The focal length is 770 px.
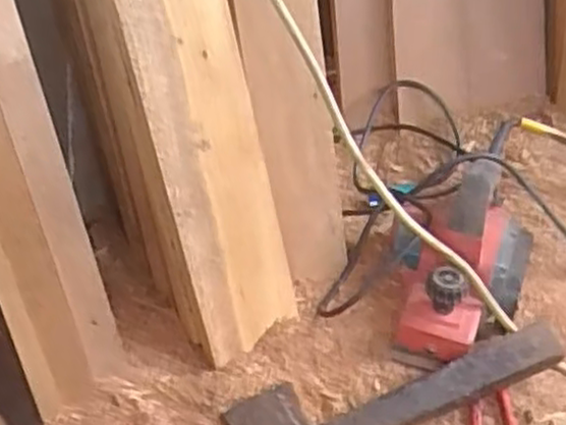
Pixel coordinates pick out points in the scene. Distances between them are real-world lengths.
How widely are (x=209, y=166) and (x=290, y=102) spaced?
5.18 inches

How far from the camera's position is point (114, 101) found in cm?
78.6

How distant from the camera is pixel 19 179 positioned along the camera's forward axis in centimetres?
65.7

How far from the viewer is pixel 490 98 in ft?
4.014

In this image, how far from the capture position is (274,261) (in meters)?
0.840

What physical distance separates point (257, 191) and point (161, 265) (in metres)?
0.137

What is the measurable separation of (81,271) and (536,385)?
0.486m

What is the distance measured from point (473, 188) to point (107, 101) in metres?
0.402

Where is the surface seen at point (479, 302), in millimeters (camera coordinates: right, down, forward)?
(210, 96, 831)

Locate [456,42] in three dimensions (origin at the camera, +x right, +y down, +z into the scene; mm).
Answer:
(258, -252, 1173)

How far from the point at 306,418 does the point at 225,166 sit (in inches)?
10.63

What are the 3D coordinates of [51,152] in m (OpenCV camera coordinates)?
(-0.201, -0.051, 0.666)

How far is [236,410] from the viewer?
0.788 meters

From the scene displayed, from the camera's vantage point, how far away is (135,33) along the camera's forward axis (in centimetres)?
68.2

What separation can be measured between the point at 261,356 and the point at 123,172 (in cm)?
25.1

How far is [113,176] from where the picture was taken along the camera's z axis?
892 mm

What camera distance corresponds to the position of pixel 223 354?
81.6 cm

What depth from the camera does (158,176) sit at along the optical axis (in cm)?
75.0
